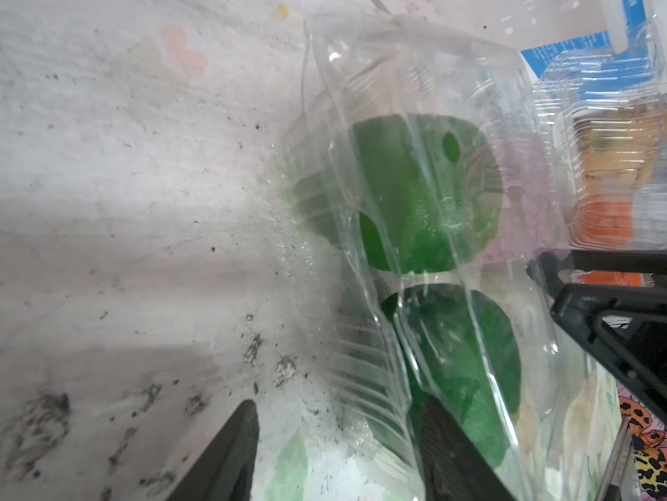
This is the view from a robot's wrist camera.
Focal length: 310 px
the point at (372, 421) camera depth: 143 millimetres
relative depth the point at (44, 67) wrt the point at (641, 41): -226 millimetres
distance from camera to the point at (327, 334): 139 millimetres
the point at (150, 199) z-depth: 100 millimetres
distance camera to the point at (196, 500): 64 millimetres
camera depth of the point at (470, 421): 110 millimetres
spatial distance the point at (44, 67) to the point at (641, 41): 488 millimetres
